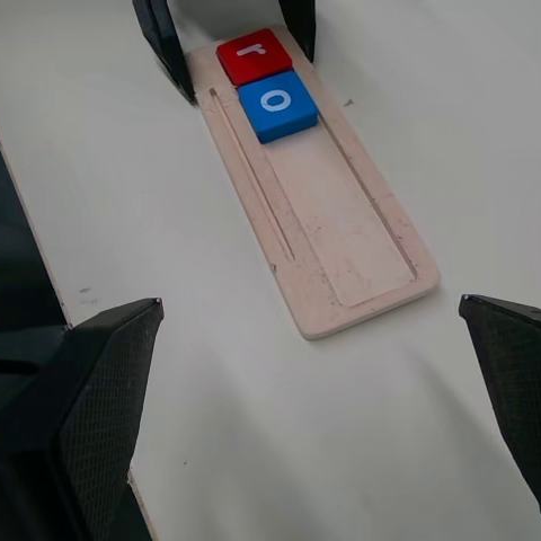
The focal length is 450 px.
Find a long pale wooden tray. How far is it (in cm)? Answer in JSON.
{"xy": [347, 256], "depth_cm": 20.0}
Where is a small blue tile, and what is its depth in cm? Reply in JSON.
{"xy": [280, 107], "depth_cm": 22.4}
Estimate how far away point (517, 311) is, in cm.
8.4
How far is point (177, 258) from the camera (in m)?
0.204
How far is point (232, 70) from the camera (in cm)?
23.6
